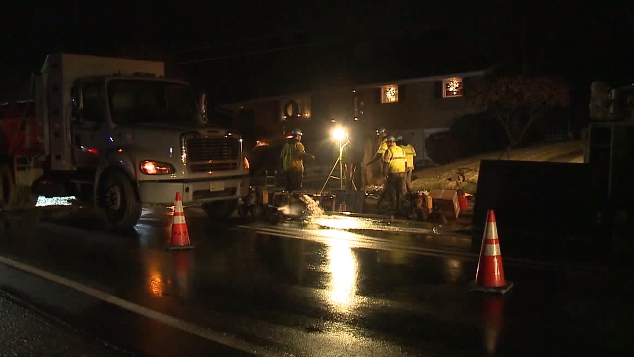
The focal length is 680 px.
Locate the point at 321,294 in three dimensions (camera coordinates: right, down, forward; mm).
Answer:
(51, 1297, 7591)

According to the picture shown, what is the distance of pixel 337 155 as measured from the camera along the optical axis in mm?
26555

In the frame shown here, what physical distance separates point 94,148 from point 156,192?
181 centimetres

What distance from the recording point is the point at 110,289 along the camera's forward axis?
786 cm

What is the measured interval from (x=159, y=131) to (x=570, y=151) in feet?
47.6

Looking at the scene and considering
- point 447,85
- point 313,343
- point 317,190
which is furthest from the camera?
point 447,85

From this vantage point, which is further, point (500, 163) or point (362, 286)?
point (500, 163)

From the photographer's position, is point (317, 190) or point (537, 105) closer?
point (317, 190)

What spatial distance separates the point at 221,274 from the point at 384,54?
2861 cm

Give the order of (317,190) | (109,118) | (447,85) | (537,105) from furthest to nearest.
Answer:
(447,85) > (537,105) > (317,190) > (109,118)

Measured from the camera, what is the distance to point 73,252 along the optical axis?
33.3 feet

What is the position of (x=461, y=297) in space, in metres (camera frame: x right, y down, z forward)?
(1.58, 1.30, 7.42)

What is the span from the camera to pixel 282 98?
1478 inches

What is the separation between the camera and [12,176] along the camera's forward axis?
14.7 metres

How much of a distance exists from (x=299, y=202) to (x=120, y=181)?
388cm

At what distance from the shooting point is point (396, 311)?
6.89m

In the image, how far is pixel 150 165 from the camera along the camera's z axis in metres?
11.7

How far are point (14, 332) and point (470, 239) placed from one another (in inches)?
295

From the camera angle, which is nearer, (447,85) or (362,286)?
(362,286)

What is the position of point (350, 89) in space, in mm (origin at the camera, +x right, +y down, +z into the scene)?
(1619, -4309, 32890)

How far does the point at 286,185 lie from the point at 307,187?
366cm

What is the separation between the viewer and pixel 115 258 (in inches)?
381

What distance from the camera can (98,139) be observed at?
12.4 m
